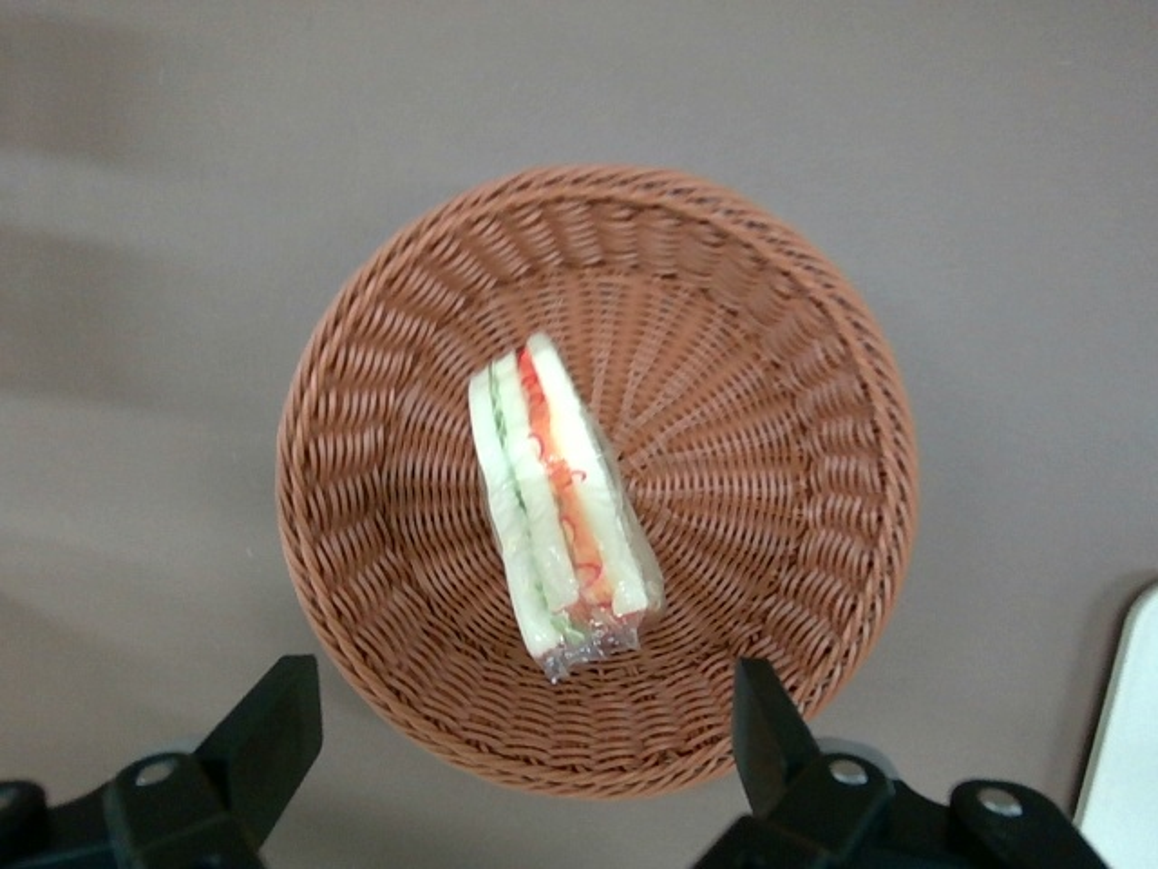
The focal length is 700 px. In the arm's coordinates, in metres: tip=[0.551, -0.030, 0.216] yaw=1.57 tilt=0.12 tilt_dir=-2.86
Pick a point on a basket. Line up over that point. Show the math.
Basket: at (733, 370)
Going straight down, the gripper lands at: (557, 576)
Offset right in the picture ~ 0.083 m
Offset up in the picture ~ 0.078 m
Picture right, in the arm's axes = (cos(yaw), sin(yaw)) = (cos(1.57), sin(1.57)) = (0.001, 1.000)
Picture up, in the arm's axes = (-sin(yaw), cos(yaw)) = (-1.000, 0.001)
Move = offset right * picture right + offset up * picture up = 0.083 * (0.001, 1.000) + 0.078 * (-1.000, 0.001) = (-0.078, 0.083) m
New position = tip + move = (0.551, -0.030) + (-0.078, 0.083) = (0.473, 0.053) m
Length of the move = sqrt((-0.078)**2 + 0.083**2) = 0.114 m
Already lined up (within 0.02 m)? 0.114 >= 0.02, so no
